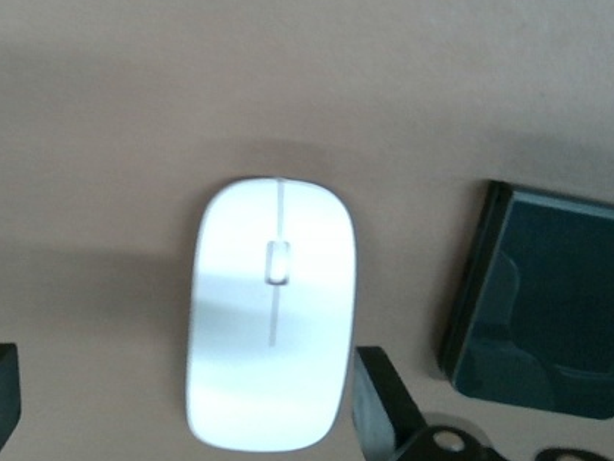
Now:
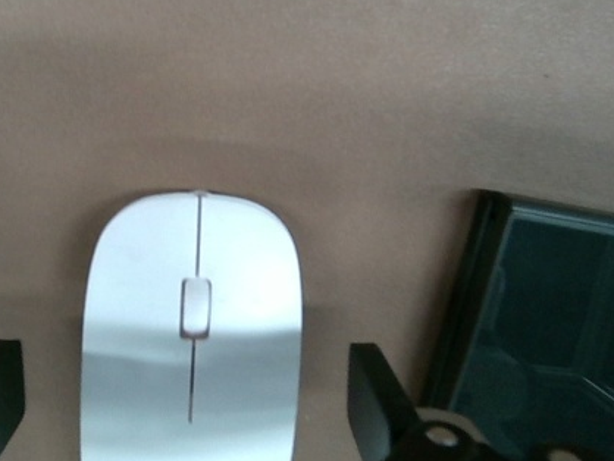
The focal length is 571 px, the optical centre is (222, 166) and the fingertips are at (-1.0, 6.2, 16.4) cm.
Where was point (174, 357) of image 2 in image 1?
[260, 301]
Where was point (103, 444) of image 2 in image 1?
[207, 368]
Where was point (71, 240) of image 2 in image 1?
[183, 214]
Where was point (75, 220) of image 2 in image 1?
[185, 200]
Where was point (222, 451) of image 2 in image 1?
[293, 375]
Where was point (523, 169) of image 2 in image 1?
[524, 164]
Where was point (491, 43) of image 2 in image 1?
[499, 69]
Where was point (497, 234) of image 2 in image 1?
[501, 213]
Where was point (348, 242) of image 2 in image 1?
[388, 218]
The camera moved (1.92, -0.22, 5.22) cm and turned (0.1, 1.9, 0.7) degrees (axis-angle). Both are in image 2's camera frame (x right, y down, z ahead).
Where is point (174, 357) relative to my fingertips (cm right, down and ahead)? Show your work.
Match in image 1: (260, 301)
Lens distortion: small
Without the rotation = (260, 301) rotated by (-0.1, -1.9, -0.7) degrees = (243, 301)
Disparity in x = 243 − 174 = 69 px
Pixels from centre = 243 − 222 = 21 px
Depth = (focal length × move right − pixels from centre × move ahead) / disparity = (571 × 1.92 − 21 × 5.22) / 69 = (1096.32 − 109.62) / 69 = 986.7 / 69 = 14.3 cm
Right of the camera = (x − centre x) × depth / focal length = (174 − 222) × 14.3 / 571 = -1.2 cm
Down from the camera = (y − centre y) × depth / focal length = (357 − 166) × 14.3 / 571 = 4.8 cm
From the fingertips = (right, down, depth) − fingertips = (-1.2, 4.8, 14.3) − (-1.0, 6.2, 16.4) = (-0.2, -1.4, -2.1) cm
Between the fingers? maybe
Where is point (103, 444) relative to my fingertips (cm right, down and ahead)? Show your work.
Match in image 1: (207, 368)
Lens distortion: small
Without the rotation = (207, 368) rotated by (-0.1, -1.9, -0.7) degrees = (190, 370)
Disparity in x = 190 − 103 = 87 px
Pixels from centre = 190 − 222 = -32 px
Depth = (focal length × move right − pixels from centre × move ahead) / disparity = (571 × 1.92 − (-32) × 5.22) / 87 = (1096.32 − (-167.04)) / 87 = 1263.36 / 87 = 14.5 cm
Right of the camera = (x − centre x) × depth / focal length = (103 − 222) × 14.5 / 571 = -3.0 cm
Down from the camera = (y − centre y) × depth / focal length = (444 − 166) × 14.5 / 571 = 7.1 cm
From the fingertips = (right, down, depth) − fingertips = (-3.0, 7.1, 14.5) − (-1.0, 6.2, 16.4) = (-2.0, 0.9, -1.9) cm
Between the fingers? maybe
